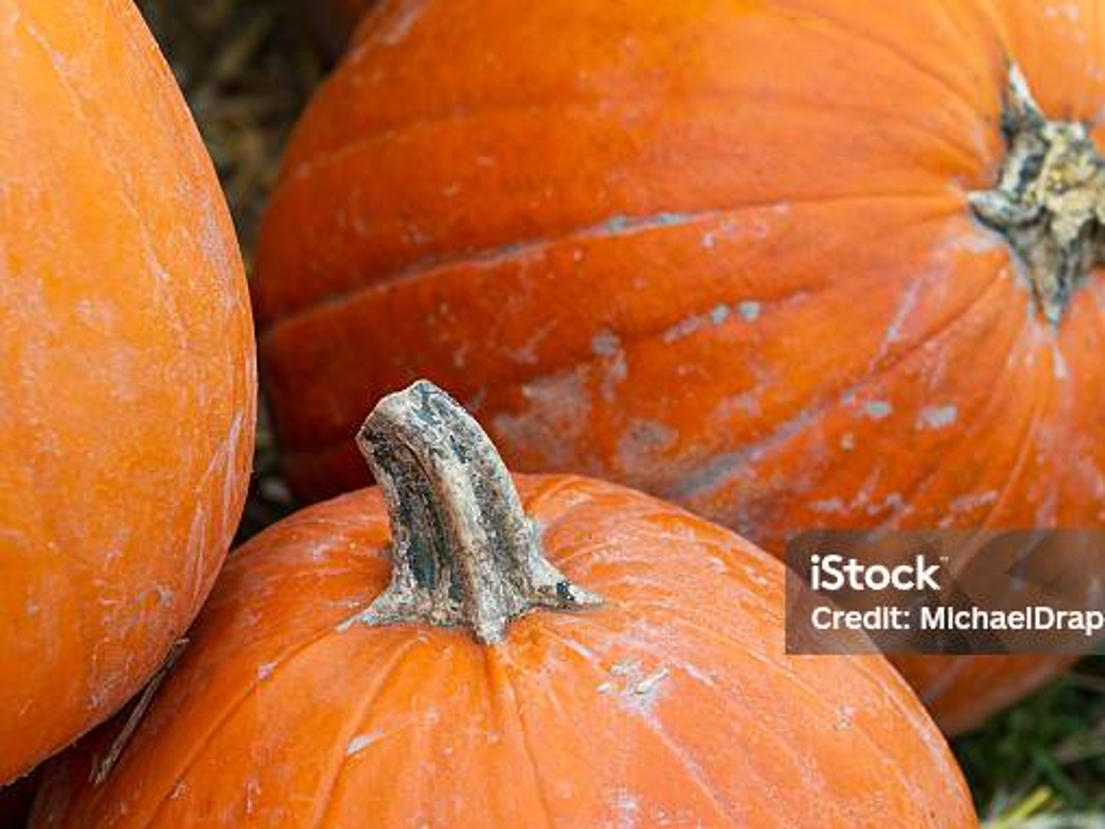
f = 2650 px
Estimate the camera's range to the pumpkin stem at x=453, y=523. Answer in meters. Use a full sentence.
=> Seen from the camera, the pumpkin stem at x=453, y=523 lies at a depth of 0.695 m.
